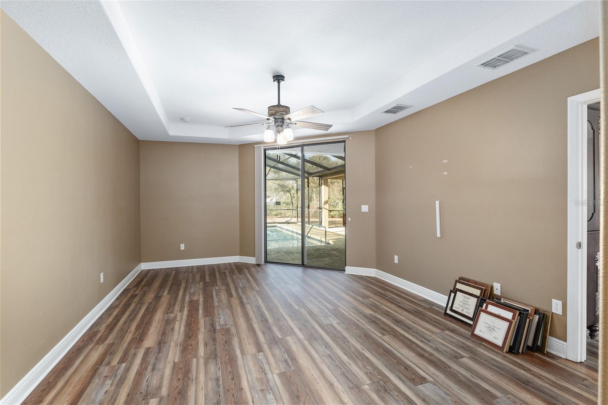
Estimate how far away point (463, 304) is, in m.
2.895
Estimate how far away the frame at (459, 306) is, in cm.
292.0
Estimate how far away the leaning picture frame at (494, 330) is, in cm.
248.4
